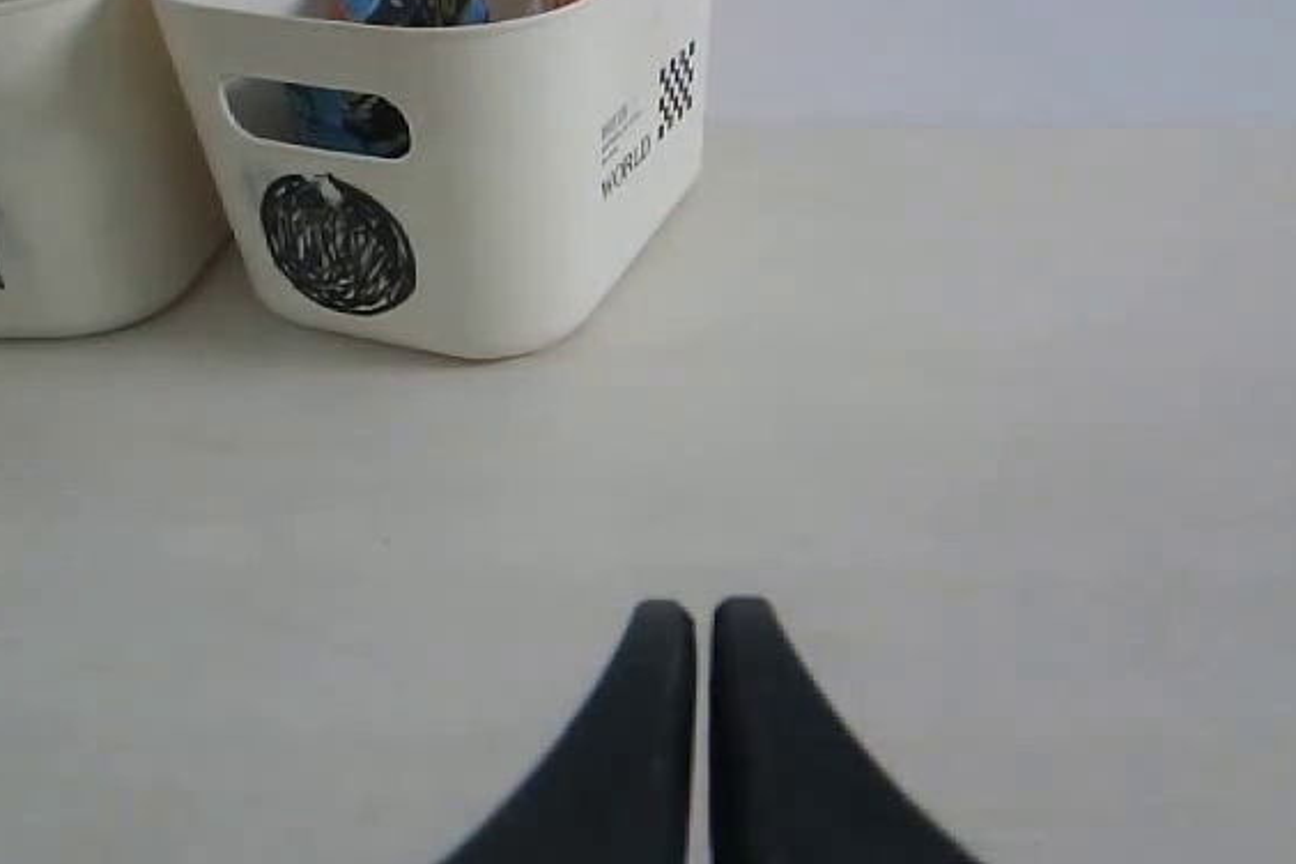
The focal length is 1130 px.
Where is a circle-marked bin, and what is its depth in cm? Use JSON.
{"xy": [479, 244], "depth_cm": 42.9}
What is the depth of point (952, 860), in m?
0.072
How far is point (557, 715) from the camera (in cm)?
32.5
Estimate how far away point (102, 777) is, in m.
0.310
